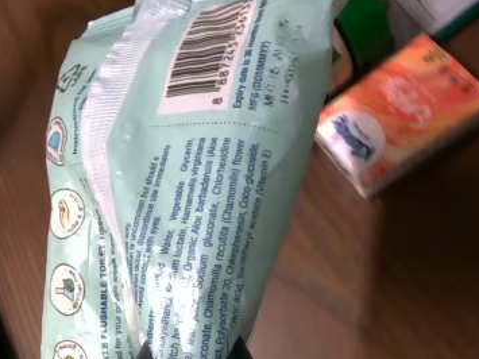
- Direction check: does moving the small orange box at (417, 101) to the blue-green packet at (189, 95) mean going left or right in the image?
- left
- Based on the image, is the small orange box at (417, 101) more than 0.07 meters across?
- no
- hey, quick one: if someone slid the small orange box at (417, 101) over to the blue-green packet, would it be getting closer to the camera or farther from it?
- closer
